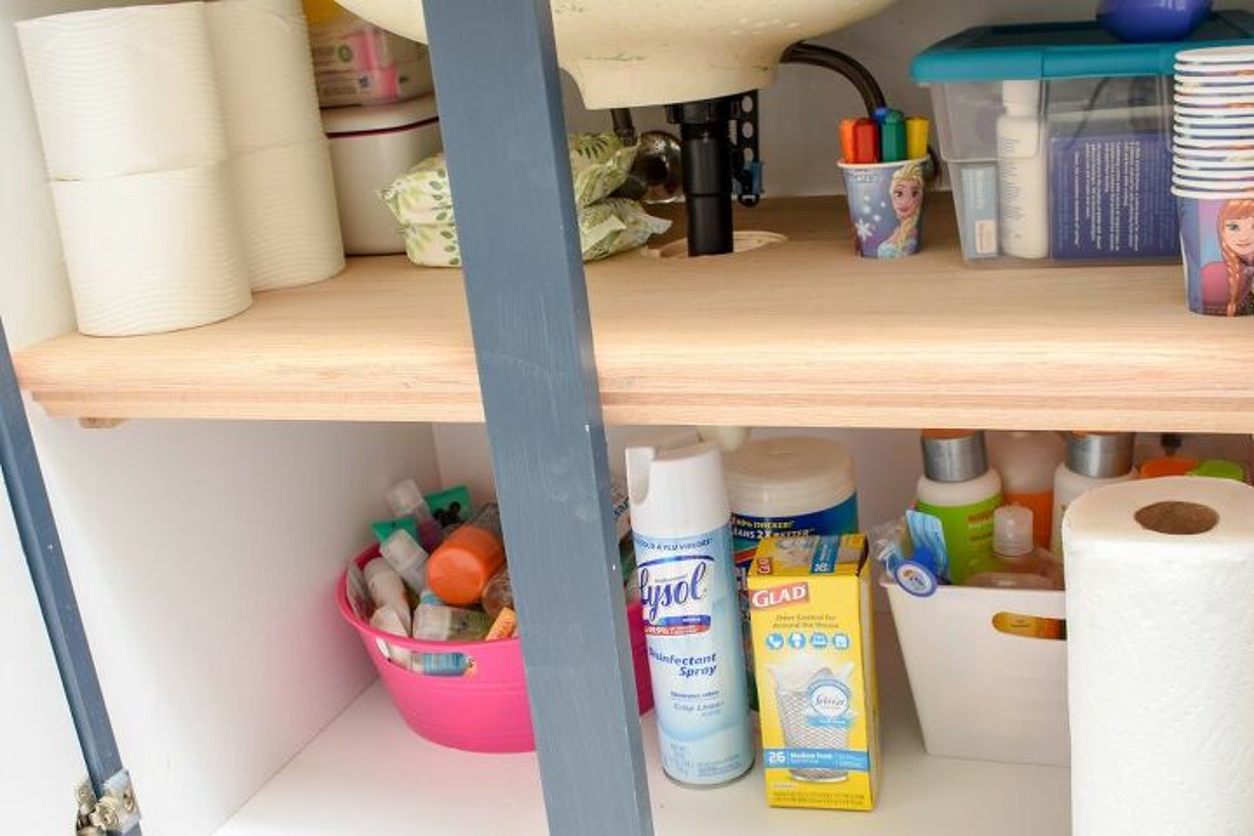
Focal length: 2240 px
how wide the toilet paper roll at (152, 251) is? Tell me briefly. In reality, the toilet paper roll at (152, 251) is 12 cm wide.
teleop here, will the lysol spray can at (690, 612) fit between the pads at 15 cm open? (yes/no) yes
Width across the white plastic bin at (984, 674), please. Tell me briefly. The white plastic bin at (984, 674) has a width of 18 cm.
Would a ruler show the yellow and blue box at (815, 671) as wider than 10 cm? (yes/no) no
